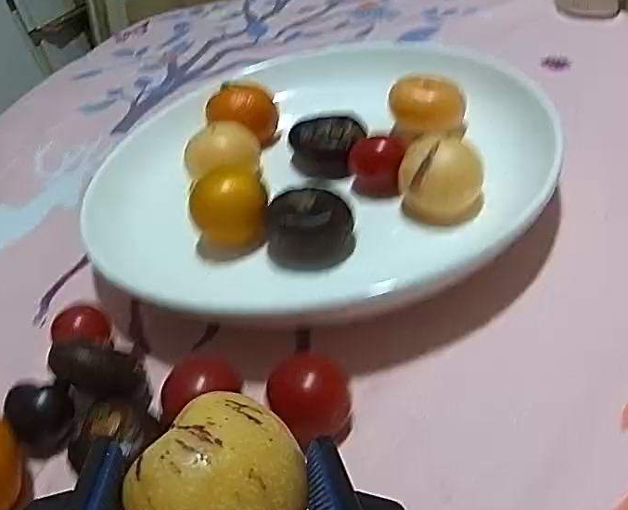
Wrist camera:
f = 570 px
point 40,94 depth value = 0.61 meters.
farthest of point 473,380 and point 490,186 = Point 490,186.
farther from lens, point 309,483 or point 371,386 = Point 371,386.
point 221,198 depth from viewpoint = 0.26 meters.
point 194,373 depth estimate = 0.20 meters.
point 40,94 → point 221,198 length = 0.48 meters.
